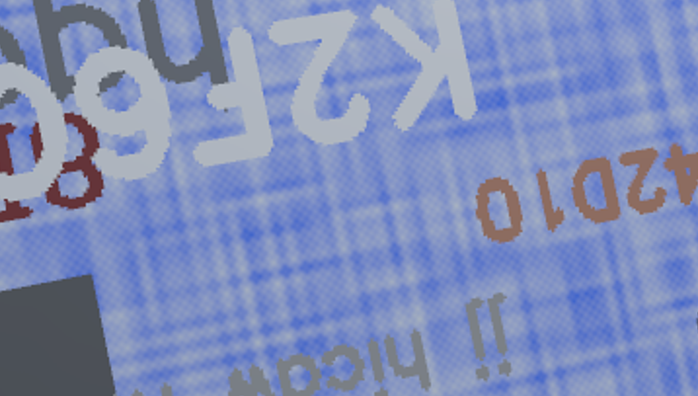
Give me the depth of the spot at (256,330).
The photo places the spot at (256,330) at a depth of 0.186 m.

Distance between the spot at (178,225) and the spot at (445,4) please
A string stretched from the spot at (178,225) to the spot at (445,4) would measure 0.051 m.

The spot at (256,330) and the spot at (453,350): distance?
From the spot at (256,330) to the spot at (453,350) it is 0.029 m.

